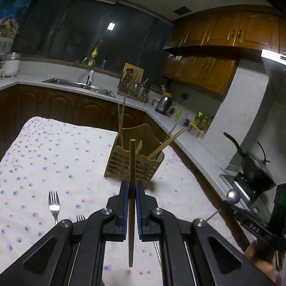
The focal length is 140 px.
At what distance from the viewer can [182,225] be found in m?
0.067

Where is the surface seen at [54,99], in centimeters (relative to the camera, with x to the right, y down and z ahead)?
(-81.8, -42.0, 102.3)

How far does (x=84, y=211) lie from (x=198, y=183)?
52.0 centimetres

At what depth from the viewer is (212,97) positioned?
1.306m

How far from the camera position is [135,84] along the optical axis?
1.585 meters

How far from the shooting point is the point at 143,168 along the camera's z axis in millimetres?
392

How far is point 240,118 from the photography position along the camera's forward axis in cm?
80.6

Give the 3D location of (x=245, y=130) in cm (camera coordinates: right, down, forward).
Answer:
(74.3, -10.3, 77.2)

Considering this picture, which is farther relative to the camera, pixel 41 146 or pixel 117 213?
pixel 41 146

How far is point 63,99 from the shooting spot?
1056 millimetres

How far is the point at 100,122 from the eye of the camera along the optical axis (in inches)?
51.01

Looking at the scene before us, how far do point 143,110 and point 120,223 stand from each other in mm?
1387

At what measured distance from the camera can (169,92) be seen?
2070 millimetres

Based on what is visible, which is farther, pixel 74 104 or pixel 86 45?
pixel 86 45

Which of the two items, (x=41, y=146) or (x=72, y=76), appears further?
(x=72, y=76)

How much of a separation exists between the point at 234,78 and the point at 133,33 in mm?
1484

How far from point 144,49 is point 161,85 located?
63.1cm
